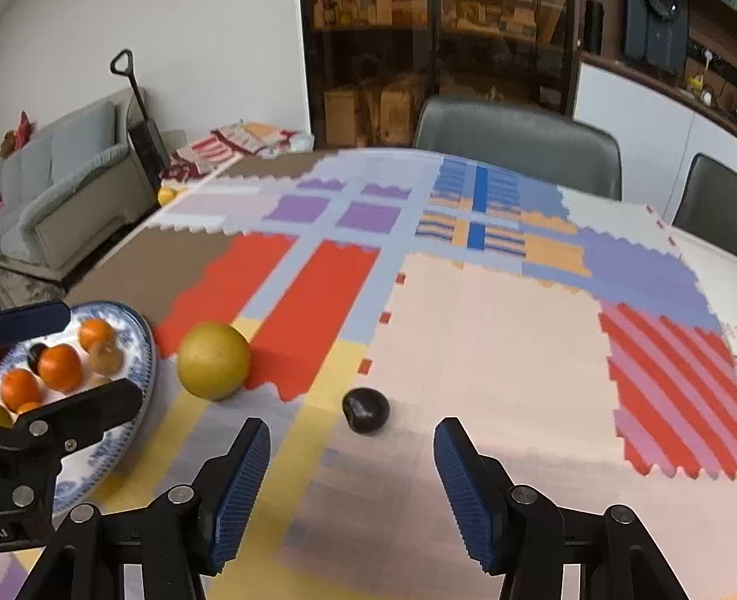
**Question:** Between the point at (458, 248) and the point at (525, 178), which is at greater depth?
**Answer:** I'd go with the point at (525, 178).

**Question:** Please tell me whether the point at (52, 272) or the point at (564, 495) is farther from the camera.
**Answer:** I'd go with the point at (52, 272).

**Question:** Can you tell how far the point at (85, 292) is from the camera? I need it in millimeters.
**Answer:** Roughly 307mm.

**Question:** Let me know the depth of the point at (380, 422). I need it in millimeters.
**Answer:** Its depth is about 191mm.

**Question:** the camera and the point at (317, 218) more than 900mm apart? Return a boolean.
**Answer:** false

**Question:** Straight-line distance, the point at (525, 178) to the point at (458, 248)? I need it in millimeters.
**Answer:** Estimated: 262mm.

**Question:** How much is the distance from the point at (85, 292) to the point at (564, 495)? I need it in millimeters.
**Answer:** Around 468mm.

